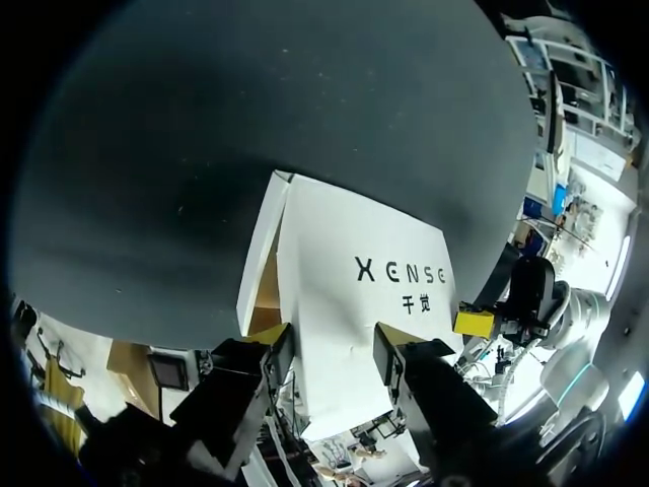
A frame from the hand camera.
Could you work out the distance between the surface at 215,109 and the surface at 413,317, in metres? About 0.235 m.
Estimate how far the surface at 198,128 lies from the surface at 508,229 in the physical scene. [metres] About 0.707 m.
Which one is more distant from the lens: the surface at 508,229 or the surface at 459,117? The surface at 508,229.
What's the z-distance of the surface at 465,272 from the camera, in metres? About 0.413 m.
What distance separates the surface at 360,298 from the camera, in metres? About 0.148 m.
